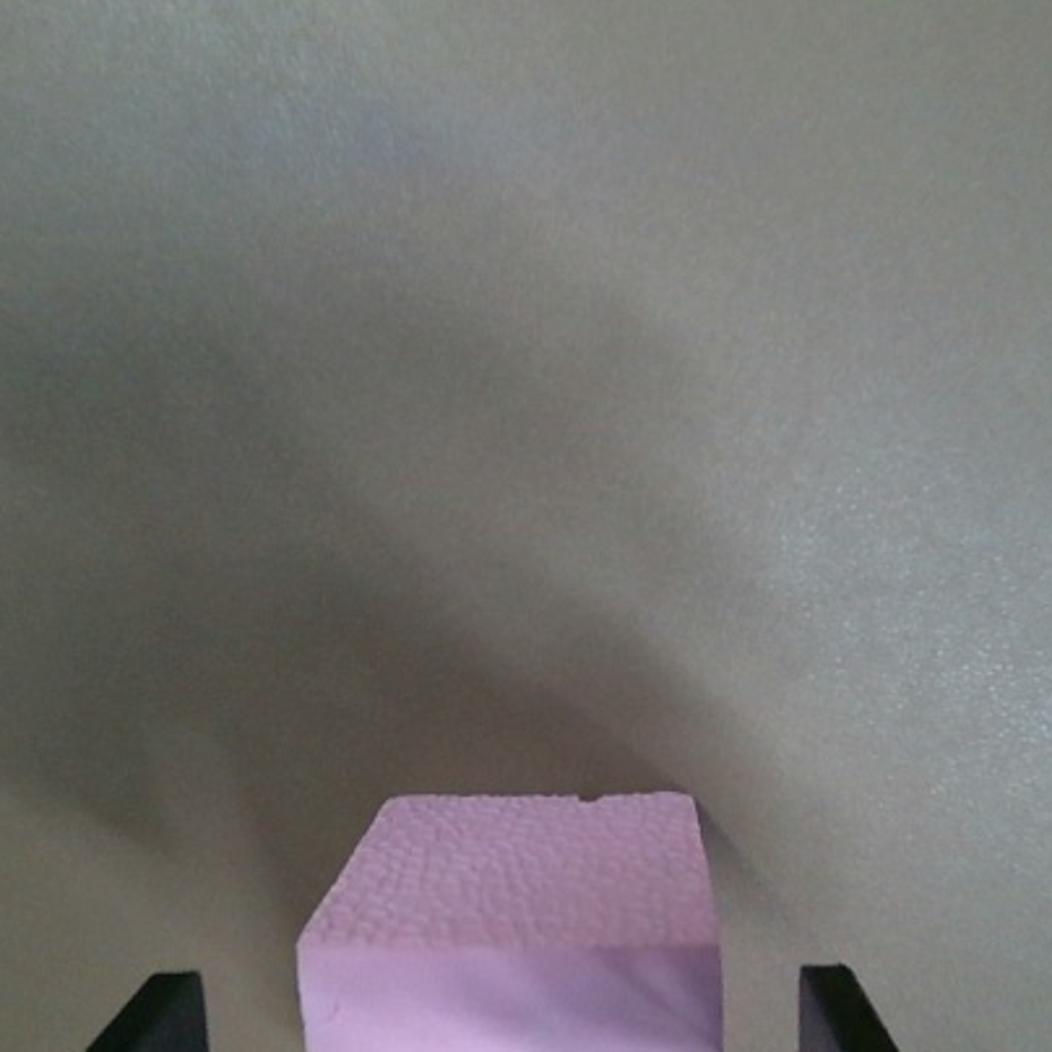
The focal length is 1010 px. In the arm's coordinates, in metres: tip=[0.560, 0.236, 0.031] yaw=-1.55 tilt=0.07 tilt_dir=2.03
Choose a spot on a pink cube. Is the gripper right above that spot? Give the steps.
Pink cube: at (516, 1029)
Where the gripper would land: (505, 980)
Offset right in the picture ≈ 0.004 m
Offset up in the picture ≈ 0.007 m (measured in the arm's xy plane; from this camera angle, the point appears below the landing spot)
Picture right, in the arm's axes = (cos(yaw), sin(yaw)) = (cos(-1.55), sin(-1.55)) = (0.021, -1.000)
Picture up, in the arm's axes = (-sin(yaw), cos(yaw)) = (1.000, 0.021)
Move = offset right × picture right + offset up × picture up = 0.004 × (0.021, -1.000) + 0.007 × (1.000, 0.021) = (0.007, -0.004) m
Target = tip + move = (0.560, 0.236) + (0.007, -0.004) = (0.567, 0.232) m
Distance to move = √(0.007² + (-0.004)²) = 0.008 m
Lined up (within 0.02 m)? 0.008 < 0.02, so yes
